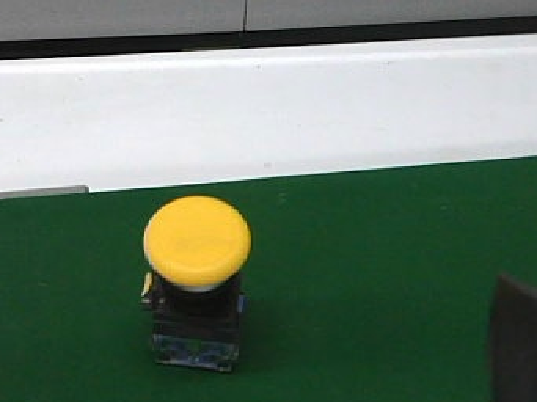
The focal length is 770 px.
Input: If this photo were rotated a quarter turn clockwise, would the yellow button at (197, 239) end up above or below the green conveyor belt at (374, 266)? Return JSON.
Output: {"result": "above"}
Input: After swapping the positions of the yellow button at (197, 239) and the green conveyor belt at (374, 266) in an editor, which side of the yellow button at (197, 239) is the green conveyor belt at (374, 266) on, left or right? Return JSON.
Output: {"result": "left"}
